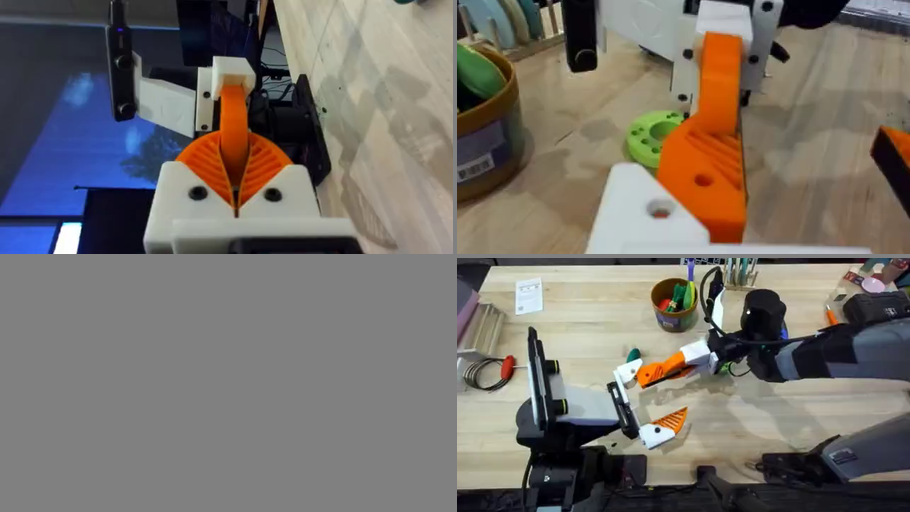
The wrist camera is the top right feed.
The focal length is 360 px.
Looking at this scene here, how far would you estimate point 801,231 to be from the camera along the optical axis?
0.341 meters

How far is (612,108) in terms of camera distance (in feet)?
1.594

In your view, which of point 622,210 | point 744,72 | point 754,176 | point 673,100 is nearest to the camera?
point 622,210

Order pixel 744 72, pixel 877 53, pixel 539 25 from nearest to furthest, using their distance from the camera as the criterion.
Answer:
pixel 744 72 < pixel 539 25 < pixel 877 53

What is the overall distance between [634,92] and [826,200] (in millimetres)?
289

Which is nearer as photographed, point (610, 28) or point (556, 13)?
point (610, 28)

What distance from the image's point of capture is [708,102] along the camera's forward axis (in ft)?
0.576

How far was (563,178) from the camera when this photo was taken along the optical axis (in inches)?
15.13

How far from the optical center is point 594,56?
349mm

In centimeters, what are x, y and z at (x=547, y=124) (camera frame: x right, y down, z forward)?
(-16.5, -0.4, 45.4)

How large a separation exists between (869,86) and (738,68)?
474 mm

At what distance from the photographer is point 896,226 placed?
0.349 metres

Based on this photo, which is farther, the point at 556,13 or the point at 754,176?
the point at 556,13

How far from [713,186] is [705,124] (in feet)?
0.119

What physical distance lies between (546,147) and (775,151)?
26.5 cm

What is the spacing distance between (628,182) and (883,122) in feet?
1.502

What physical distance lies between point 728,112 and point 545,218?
242 mm

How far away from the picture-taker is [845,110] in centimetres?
50.8

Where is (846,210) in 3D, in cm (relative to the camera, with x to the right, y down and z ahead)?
(16.7, 8.6, 36.3)

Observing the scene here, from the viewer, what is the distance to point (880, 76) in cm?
59.3

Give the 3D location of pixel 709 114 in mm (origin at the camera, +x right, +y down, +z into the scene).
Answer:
(13, -6, 177)

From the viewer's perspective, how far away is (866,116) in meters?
0.498
